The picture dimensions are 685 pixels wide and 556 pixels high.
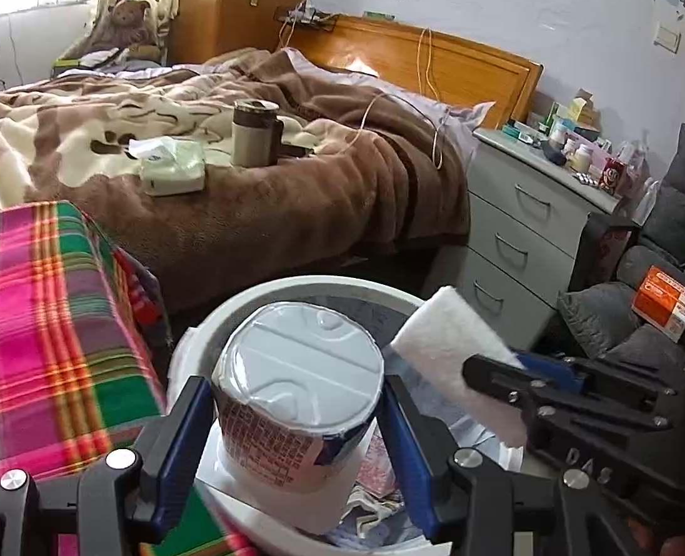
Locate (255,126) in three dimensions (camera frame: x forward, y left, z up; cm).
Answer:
(64.6, 15.1, 27.6)

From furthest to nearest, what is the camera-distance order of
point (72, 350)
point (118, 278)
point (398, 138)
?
point (398, 138)
point (118, 278)
point (72, 350)

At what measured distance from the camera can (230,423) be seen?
0.339 ft

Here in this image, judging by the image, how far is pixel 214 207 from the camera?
0.56m

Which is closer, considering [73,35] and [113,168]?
[113,168]

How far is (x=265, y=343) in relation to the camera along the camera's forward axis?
10.8cm

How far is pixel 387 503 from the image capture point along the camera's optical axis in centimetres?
28.3

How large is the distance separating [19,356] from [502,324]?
1.01 metres

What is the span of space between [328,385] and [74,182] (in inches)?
23.22

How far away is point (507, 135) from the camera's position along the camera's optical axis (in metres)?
0.93

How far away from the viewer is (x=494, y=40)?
1153 millimetres

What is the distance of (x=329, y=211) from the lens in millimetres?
692

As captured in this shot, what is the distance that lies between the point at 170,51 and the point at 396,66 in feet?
5.40

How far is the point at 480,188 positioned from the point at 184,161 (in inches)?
27.70

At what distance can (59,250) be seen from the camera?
27.6 cm

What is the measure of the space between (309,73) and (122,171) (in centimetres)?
107.0

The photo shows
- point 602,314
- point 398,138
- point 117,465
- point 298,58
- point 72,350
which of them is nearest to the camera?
point 117,465

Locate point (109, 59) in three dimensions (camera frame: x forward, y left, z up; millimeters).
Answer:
(1647, 1292, 1287)

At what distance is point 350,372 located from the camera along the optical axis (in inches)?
4.18

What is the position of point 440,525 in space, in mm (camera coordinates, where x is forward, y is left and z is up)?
(64, -21, -49)

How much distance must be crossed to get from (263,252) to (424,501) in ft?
1.88

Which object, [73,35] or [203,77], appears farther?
[73,35]

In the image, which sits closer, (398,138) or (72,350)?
(72,350)
